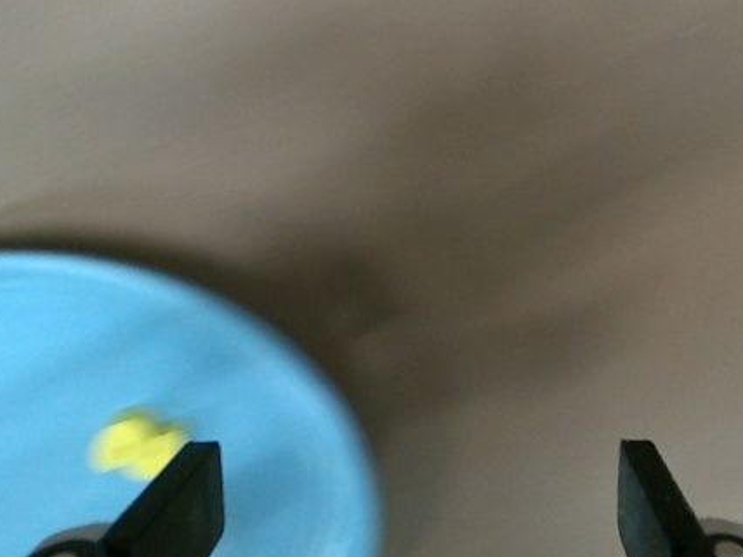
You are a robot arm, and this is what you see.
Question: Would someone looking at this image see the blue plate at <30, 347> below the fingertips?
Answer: No.

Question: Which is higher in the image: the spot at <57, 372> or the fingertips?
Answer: The spot at <57, 372>.

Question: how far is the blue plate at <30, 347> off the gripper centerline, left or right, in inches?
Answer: Left by 4.9 in.

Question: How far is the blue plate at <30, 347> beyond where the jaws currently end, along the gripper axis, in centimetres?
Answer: Approx. 4.5 cm.

